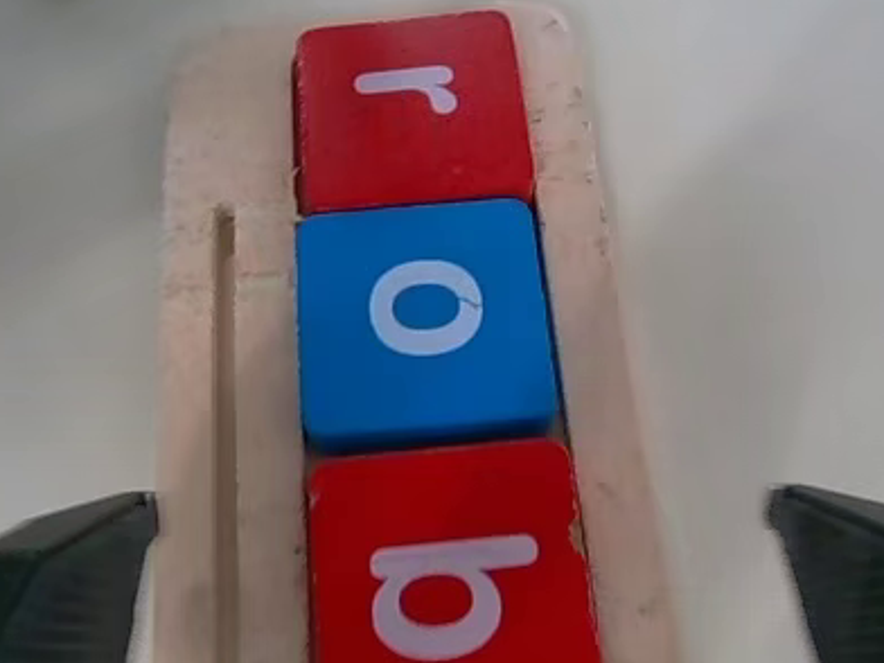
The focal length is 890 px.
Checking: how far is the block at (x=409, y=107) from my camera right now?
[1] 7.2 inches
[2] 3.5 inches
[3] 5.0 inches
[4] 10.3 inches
[3] 5.0 inches
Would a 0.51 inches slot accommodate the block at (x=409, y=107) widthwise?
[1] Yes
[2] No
[2] No
